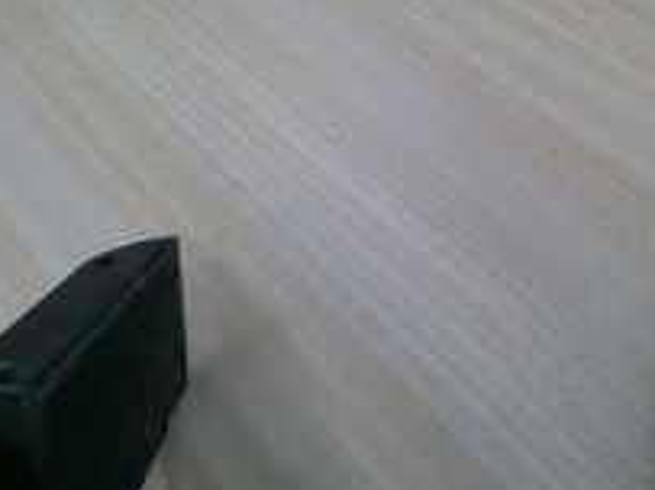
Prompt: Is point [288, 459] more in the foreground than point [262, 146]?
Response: yes

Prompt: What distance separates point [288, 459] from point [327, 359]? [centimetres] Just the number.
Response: 1.5

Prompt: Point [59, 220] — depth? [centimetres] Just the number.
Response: 12.1

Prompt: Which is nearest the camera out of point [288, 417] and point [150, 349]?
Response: point [150, 349]

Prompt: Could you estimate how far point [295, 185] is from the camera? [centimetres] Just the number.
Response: 12.1

